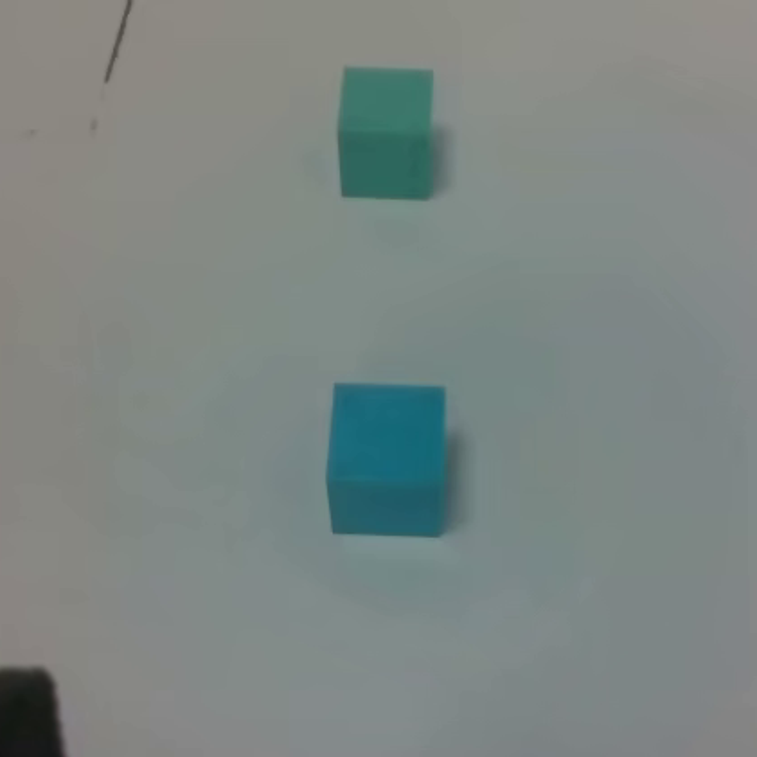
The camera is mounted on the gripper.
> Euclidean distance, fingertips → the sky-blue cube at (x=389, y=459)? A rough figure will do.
26 centimeters
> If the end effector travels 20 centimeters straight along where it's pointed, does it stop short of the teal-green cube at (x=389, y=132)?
yes
